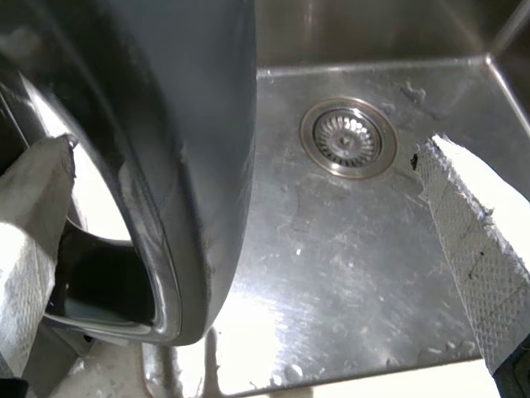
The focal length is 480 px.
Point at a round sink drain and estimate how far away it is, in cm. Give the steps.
Location: (348, 135)
Edges: (301, 138), (395, 138)
Apparent size = 395 − 301 = 94 px
Actual size ≈ 11.8 cm
Distance from the camera = focal length × actual size / apparent size = 480 × 11.8 / 94 = 60.3 cm
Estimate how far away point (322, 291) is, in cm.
48.3
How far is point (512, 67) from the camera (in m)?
0.614
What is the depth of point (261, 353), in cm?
45.1
